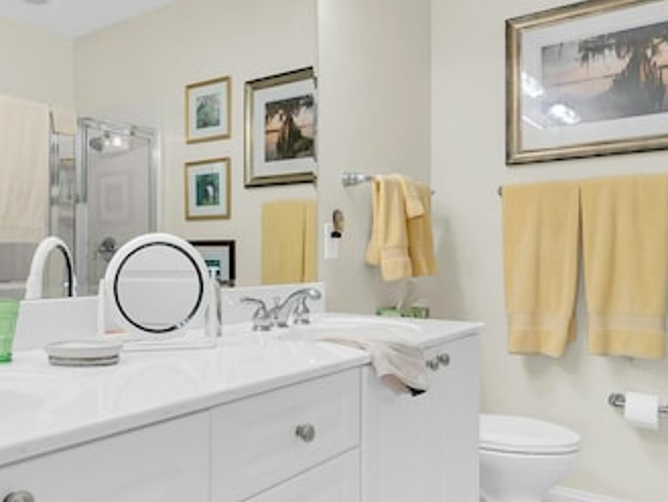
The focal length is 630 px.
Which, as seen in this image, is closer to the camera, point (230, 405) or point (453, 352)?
point (230, 405)

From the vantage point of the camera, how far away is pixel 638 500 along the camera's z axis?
97.6 inches

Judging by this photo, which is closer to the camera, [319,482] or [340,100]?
[319,482]

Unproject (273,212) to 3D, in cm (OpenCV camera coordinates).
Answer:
(-20, -12, 197)

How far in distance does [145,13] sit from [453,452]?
136cm

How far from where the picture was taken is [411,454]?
1.44 metres

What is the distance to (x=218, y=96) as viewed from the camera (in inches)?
70.3

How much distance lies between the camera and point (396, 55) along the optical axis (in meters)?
2.63

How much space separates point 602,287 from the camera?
246cm

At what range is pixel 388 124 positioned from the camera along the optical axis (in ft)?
8.41

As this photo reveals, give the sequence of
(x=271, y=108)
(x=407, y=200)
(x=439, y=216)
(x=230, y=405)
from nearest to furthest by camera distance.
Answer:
1. (x=230, y=405)
2. (x=271, y=108)
3. (x=407, y=200)
4. (x=439, y=216)

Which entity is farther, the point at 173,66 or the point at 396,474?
the point at 173,66

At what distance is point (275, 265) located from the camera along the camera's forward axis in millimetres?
1967

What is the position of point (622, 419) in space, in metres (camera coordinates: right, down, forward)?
(1.07, 0.64, 2.53)

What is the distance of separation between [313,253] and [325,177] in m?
0.26

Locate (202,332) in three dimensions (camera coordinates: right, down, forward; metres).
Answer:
(-0.35, 0.22, 1.62)

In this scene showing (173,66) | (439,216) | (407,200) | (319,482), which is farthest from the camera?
(439,216)

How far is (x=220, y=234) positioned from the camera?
1.77 metres

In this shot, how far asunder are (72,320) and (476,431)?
114 cm

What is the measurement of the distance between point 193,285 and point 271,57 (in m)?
0.80

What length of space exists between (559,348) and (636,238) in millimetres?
475

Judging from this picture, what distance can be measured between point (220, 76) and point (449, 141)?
135 cm

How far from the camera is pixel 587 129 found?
8.57ft
